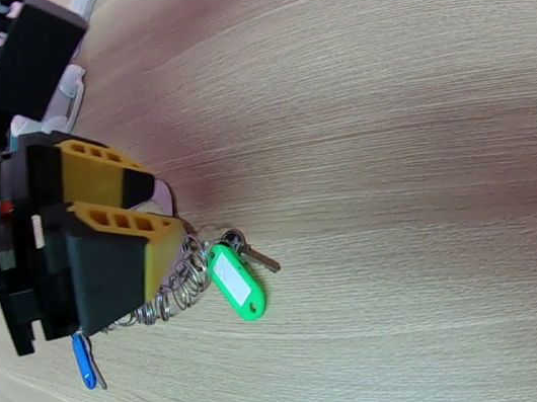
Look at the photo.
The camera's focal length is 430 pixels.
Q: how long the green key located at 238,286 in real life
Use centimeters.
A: 4.7 cm
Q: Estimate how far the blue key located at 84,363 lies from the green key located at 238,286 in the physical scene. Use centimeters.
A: 18.8 cm
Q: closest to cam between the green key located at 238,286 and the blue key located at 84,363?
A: The green key
